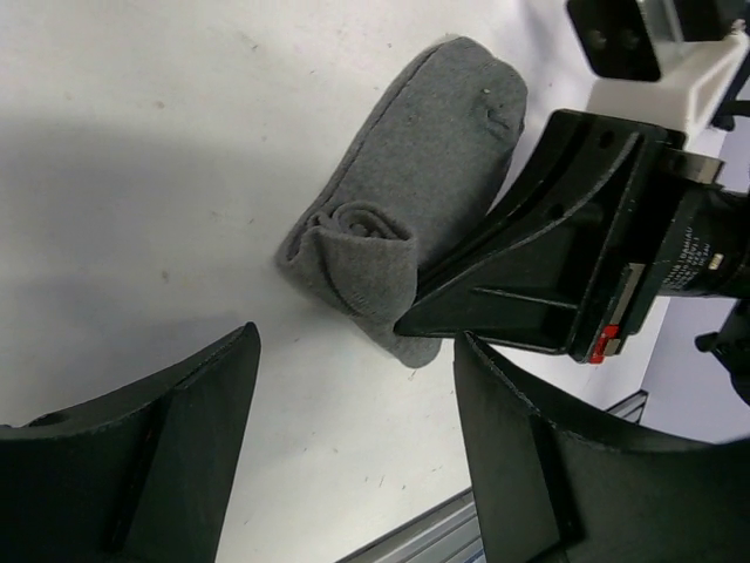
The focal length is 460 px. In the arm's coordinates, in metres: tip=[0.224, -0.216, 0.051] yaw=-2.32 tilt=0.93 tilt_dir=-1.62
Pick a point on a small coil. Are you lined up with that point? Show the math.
Small coil: pixel (358, 252)
Going straight down, the gripper lands at: (279, 303)
Error right in the picture ≈ 0.016 m
Error up in the picture ≈ 0.022 m
Picture right, in the arm's axes = (cos(yaw), sin(yaw)) = (cos(-2.32), sin(-2.32)) = (-0.681, -0.732)
Picture up, in the arm's axes = (-sin(yaw), cos(yaw)) = (0.732, -0.681)
Move = error right · picture right + error up · picture up = 0.016 · (-0.681, -0.732) + 0.022 · (0.732, -0.681) = (0.005, -0.027) m
New position = tip + move = (0.224, -0.216) + (0.005, -0.027) = (0.229, -0.243) m
Length of the move = √(0.005² + (-0.027)²) = 0.027 m
Lined up (within 0.02 m)? 0.027 ≥ 0.02, so no
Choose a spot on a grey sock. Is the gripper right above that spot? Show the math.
Grey sock: pixel (409, 199)
Going straight down, the gripper lands at: (279, 303)
Error right in the picture ≈ 0.066 m
Error up in the picture ≈ 0.033 m
Picture right, in the arm's axes = (cos(yaw), sin(yaw)) = (cos(-2.32), sin(-2.32)) = (-0.681, -0.732)
Picture up, in the arm's axes = (-sin(yaw), cos(yaw)) = (0.732, -0.681)
Move = error right · picture right + error up · picture up = 0.066 · (-0.681, -0.732) + 0.033 · (0.732, -0.681) = (-0.021, -0.071) m
New position = tip + move = (0.224, -0.216) + (-0.021, -0.071) = (0.203, -0.287) m
Length of the move = √((-0.021)² + (-0.071)²) = 0.074 m
Lined up (within 0.02 m)? 0.074 ≥ 0.02, so no
